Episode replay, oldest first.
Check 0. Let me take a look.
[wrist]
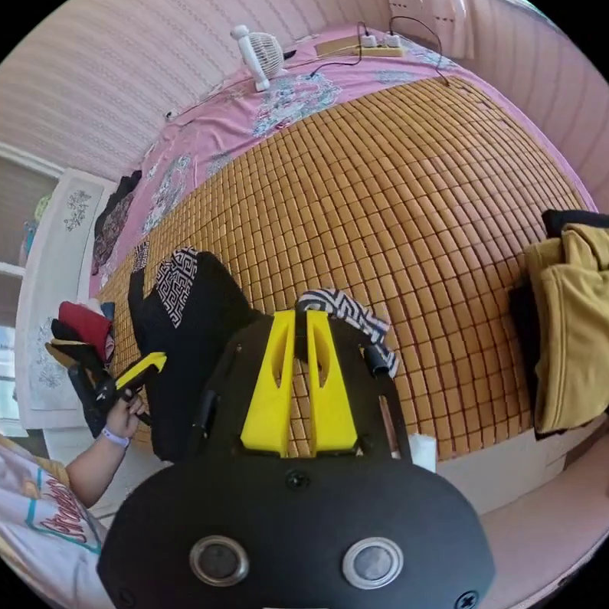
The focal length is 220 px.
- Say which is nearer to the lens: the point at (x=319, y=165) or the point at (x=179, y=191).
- The point at (x=319, y=165).
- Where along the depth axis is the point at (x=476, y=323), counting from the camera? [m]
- 0.264 m.
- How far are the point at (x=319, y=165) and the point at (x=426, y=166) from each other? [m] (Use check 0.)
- 0.227 m.
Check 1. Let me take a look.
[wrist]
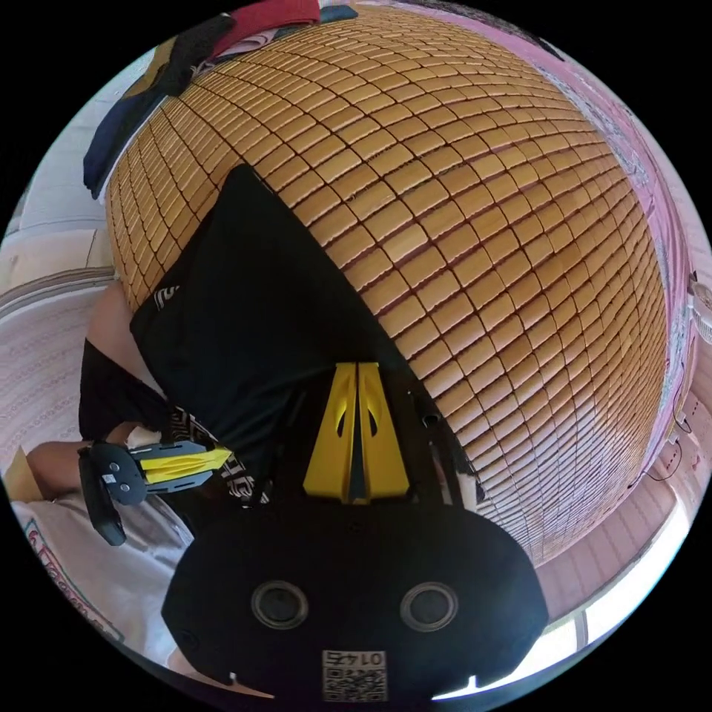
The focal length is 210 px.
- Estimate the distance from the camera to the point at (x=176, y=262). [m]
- 0.147 m.
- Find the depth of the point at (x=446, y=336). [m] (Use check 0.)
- 0.281 m.
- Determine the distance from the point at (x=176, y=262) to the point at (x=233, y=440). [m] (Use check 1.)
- 0.197 m.
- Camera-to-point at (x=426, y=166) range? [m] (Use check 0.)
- 0.329 m.
